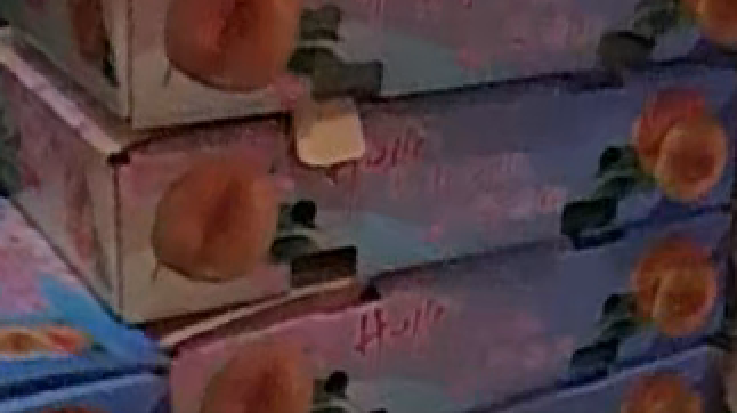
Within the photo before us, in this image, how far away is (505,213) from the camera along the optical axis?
0.797 metres

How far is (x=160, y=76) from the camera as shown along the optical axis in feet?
2.176

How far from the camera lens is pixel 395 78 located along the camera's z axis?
73.8cm

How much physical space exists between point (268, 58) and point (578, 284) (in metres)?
0.268

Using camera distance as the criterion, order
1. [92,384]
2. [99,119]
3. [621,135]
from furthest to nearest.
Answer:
1. [621,135]
2. [99,119]
3. [92,384]

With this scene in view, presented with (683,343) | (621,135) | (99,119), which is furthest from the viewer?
(683,343)

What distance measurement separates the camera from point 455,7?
2.307 feet

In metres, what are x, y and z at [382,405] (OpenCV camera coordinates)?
(0.008, 0.112, 0.788)

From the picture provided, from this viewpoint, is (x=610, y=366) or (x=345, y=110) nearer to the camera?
(x=345, y=110)

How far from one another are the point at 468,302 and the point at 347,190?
0.122m

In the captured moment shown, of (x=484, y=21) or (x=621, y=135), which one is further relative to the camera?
(x=621, y=135)

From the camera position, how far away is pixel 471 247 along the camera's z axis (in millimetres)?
798

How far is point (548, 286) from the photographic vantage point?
834 mm

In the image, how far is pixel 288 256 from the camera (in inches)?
28.63

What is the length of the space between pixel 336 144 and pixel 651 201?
0.226 metres

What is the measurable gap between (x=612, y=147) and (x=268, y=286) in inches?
9.07

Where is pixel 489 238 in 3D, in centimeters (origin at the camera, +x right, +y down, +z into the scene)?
(7.0, 1.8, 80.1)

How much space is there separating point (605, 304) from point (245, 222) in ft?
0.868

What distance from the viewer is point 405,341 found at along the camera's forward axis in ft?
2.576

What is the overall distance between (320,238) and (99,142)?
0.415ft

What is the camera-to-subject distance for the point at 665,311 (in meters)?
0.882

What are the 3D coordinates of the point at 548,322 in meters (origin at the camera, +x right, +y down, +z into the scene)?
(0.109, 0.071, 0.844)

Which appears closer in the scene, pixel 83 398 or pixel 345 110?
pixel 83 398
